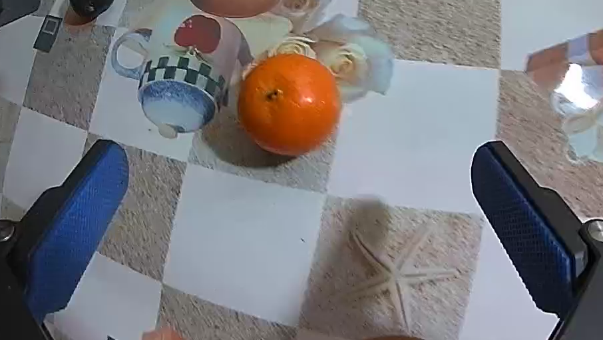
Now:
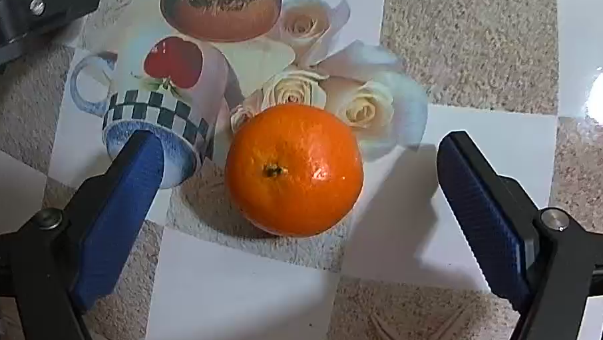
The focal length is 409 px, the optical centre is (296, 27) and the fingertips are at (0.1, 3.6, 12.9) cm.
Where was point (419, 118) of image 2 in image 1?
[386, 70]
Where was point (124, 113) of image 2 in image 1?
[157, 75]
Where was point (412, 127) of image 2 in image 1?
[381, 77]
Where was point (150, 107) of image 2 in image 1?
[179, 69]
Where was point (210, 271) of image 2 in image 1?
[222, 198]
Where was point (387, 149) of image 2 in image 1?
[362, 93]
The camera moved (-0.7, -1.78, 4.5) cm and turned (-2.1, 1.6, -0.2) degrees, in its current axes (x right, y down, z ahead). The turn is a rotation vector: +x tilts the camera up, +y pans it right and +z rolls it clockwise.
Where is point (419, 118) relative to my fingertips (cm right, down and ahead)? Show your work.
Match in image 1: (386, 70)
Lens distortion: small
With the camera's turn undone = (386, 70) rotated by (2.1, -1.6, 0.2) degrees = (374, 55)
Parallax in y = 55 − 118 = -63 px
Pixels from centre = 55 − 27 = 28 px
Depth = (focal length × move down − pixels from centre × move ahead) ÷ parallax = (409 × (-1.78) − 28 × 4.5) ÷ (-63) = (-728.02 − 126) ÷ (-63) = -854.02 ÷ (-63) = 13.6 cm
Right of the camera ≈ 4.3 cm
Down from the camera ≈ 3.2 cm
Offset = (right, down, depth) − fingertips = (4.3, 3.2, 13.6) − (0.1, 3.6, 12.9) = (4.2, -0.4, 0.7) cm
Between the fingers? maybe
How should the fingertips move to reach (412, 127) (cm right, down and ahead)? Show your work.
Match in image 1: (381, 77)
Lens distortion: small
With the camera's turn undone = (381, 77) rotated by (2.1, -1.6, 0.2) degrees = (369, 62)
Parallax in y = 62 − 127 = -65 px
Pixels from centre = 62 − 27 = 35 px
Depth = (focal length × move down − pixels from centre × move ahead) ÷ parallax = (409 × (-1.78) − 35 × 4.5) ÷ (-65) = (-728.02 − 157.5) ÷ (-65) = -885.52 ÷ (-65) = 13.6 cm
Right of the camera ≈ 4.0 cm
Down from the camera ≈ 3.5 cm
Offset = (right, down, depth) − fingertips = (4.0, 3.5, 13.6) − (0.1, 3.6, 12.9) = (3.9, -0.1, 0.7) cm
Between the fingers? maybe
